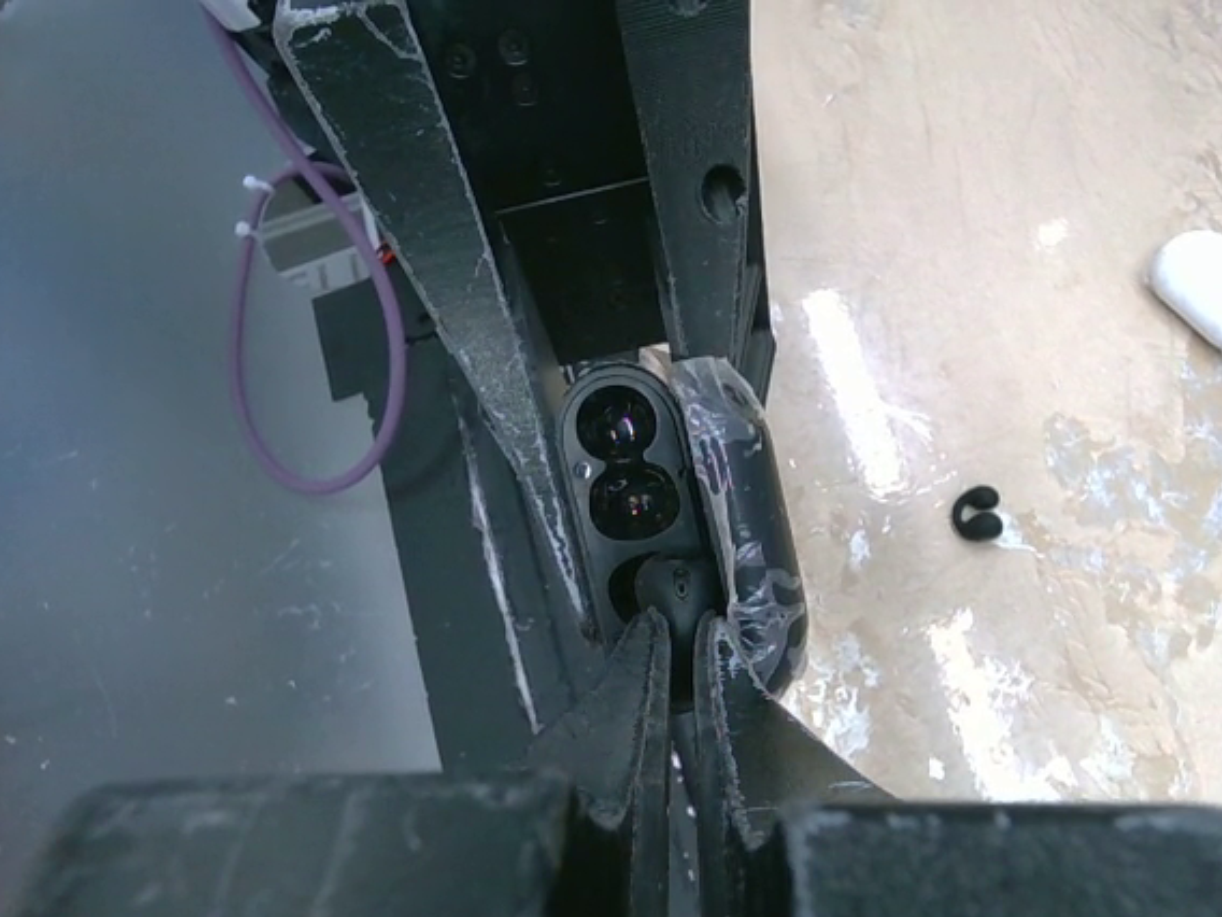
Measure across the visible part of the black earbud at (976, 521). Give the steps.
True size ~ 2.5 cm
Opposite edges: (972, 490), (980, 541)
Size in the image = sqrt((980 - 972)**2 + (541 - 490)**2) = 52 px
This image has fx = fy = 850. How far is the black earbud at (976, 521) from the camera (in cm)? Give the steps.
Depth = focal length * true size / size in the image = 850 * 2.5 / 52 = 40.9 cm
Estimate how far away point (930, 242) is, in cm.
44.1
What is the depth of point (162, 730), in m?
0.428
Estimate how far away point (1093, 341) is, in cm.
41.8
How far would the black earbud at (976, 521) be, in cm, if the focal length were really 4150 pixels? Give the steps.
Depth = focal length * true size / size in the image = 4150 * 2.5 / 52 = 199.5 cm
